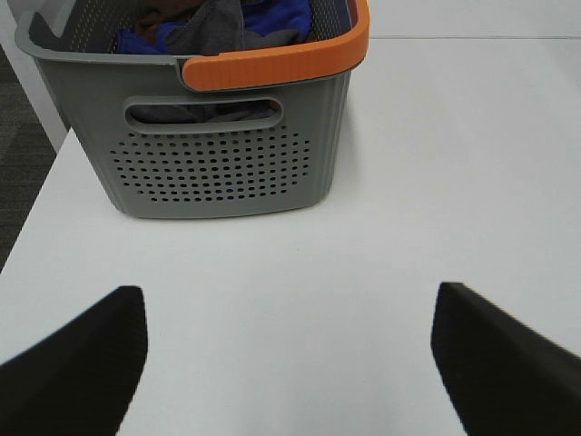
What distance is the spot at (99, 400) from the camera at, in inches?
Approx. 3.7 inches
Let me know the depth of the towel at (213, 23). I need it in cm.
Approx. 44.6 centimetres
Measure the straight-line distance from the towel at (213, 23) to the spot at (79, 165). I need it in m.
Approx. 0.222 metres
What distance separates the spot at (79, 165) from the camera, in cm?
Approx. 51.1 centimetres
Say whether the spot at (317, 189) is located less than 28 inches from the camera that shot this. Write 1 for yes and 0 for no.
1
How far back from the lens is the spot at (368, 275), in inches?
Approx. 16.4 inches
